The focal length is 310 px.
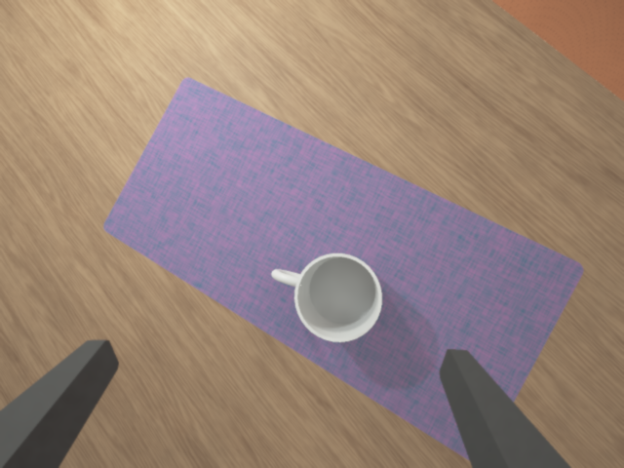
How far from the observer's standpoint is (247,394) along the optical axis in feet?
1.281

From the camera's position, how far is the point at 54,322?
44.4cm

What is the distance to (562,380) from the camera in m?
0.337

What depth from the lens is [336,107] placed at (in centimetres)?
40.6

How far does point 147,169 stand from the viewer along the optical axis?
0.442 metres

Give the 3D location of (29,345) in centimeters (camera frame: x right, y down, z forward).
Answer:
(-41.2, 16.3, 44.7)

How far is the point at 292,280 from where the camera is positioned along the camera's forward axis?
32.4cm

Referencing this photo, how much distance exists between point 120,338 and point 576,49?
1601mm

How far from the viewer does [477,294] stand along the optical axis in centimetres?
35.8

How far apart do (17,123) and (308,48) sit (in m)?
0.477

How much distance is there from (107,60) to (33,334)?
425 mm

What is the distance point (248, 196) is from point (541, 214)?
35.9cm

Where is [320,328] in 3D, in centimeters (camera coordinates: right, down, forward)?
(0.9, 10.1, 32.7)

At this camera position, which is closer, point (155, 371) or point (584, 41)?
point (155, 371)

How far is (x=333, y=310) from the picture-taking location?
0.379 meters

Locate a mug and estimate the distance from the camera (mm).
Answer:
(335, 296), 380 mm

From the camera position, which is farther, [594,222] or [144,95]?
[144,95]

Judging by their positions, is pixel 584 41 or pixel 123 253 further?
pixel 584 41
